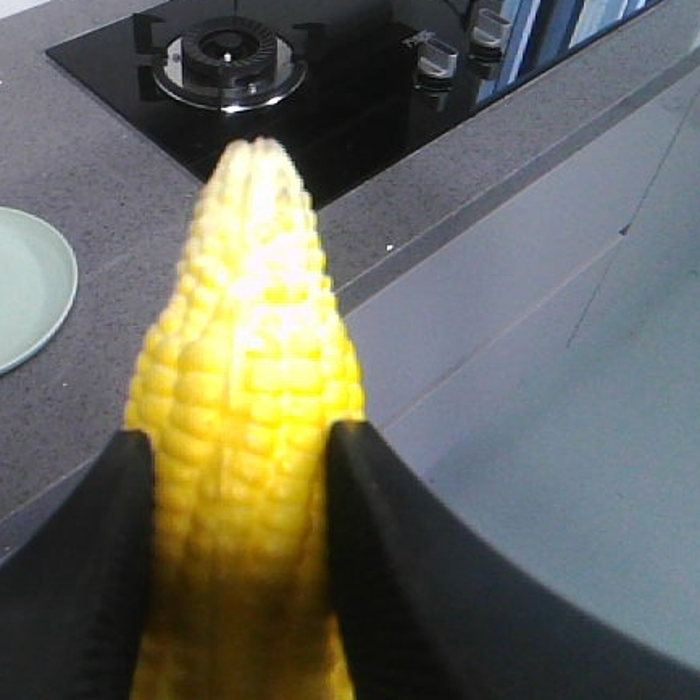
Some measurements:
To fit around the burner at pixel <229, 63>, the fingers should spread 6.7 inches.
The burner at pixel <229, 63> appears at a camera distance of 34.1 inches.
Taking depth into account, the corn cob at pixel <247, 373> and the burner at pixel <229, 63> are 31.3 inches apart.
